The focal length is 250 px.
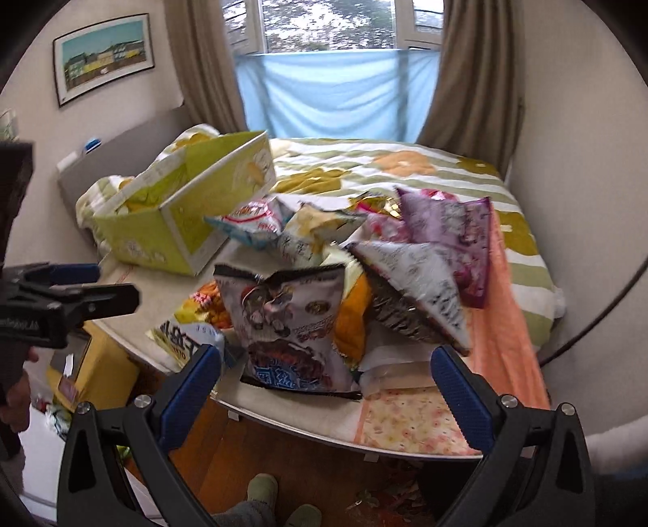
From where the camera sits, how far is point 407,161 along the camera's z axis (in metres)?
0.935

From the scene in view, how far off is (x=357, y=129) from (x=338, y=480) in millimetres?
1721

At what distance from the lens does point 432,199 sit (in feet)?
0.831

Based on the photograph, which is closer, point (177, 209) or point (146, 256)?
point (177, 209)

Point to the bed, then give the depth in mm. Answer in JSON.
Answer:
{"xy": [405, 161], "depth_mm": 937}

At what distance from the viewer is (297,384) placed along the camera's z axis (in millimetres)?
180

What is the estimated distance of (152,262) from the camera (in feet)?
1.008

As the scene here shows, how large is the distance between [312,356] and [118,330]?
0.291 meters

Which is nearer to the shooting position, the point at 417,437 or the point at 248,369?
the point at 417,437

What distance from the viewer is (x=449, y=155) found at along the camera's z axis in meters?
0.997

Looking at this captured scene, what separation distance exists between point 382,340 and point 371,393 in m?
0.047

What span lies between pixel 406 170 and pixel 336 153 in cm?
33.3

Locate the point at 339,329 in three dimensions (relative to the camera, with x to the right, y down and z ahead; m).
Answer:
(0.013, 0.045, 0.208)

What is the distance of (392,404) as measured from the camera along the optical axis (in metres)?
0.195

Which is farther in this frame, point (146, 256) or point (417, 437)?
point (146, 256)

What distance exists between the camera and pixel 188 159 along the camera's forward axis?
1.545 feet

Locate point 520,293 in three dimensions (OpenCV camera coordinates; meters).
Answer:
(0.453, 0.038, 0.445)

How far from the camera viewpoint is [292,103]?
127.9 cm
